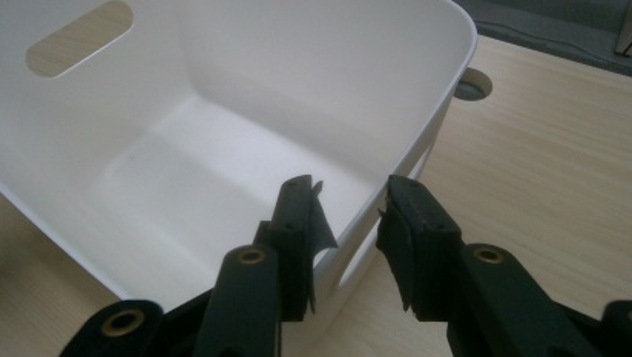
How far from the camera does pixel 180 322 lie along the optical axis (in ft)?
0.20

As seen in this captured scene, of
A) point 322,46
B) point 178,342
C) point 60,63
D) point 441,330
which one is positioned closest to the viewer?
point 178,342

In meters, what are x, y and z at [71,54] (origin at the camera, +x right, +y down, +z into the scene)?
(-0.295, -0.150, 0.402)

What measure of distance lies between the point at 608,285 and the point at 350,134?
0.21 m

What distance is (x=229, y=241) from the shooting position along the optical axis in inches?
9.79

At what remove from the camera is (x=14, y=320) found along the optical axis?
0.23m

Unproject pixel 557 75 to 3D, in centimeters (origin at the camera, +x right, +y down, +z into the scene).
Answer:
(24.0, -10.2, 32.6)

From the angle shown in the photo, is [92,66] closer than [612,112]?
Yes

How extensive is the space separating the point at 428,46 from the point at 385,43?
0.03 m

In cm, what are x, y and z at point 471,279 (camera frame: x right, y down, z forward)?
(3.0, 1.9, 6.3)

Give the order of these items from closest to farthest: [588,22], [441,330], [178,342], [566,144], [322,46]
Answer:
[178,342] < [441,330] < [322,46] < [566,144] < [588,22]

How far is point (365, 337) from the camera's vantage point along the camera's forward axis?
0.698ft

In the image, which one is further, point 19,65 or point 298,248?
point 19,65

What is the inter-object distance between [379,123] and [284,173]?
0.09 m

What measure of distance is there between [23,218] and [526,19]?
1.73m

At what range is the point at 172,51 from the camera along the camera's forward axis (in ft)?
0.98

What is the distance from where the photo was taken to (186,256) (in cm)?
24.4

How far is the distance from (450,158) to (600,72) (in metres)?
0.19

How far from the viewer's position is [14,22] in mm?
221

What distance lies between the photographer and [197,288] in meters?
0.23

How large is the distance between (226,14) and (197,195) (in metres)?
0.15

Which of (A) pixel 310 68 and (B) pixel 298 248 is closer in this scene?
(B) pixel 298 248

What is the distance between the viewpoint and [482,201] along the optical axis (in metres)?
0.26
